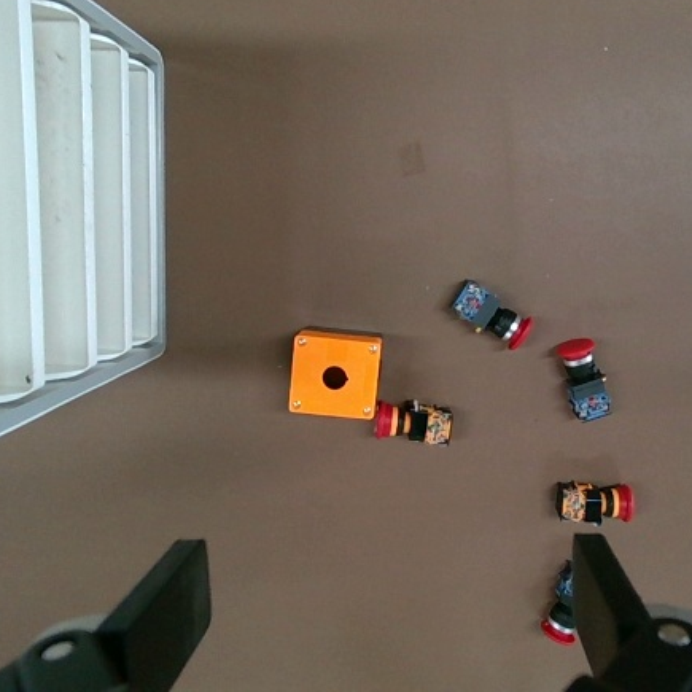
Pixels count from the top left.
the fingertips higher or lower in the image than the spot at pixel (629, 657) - higher
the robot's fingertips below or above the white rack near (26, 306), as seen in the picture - below
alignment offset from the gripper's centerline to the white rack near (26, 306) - left: 24.6 centimetres, up: 5.0 centimetres
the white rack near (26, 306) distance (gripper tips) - 33.7 centimetres
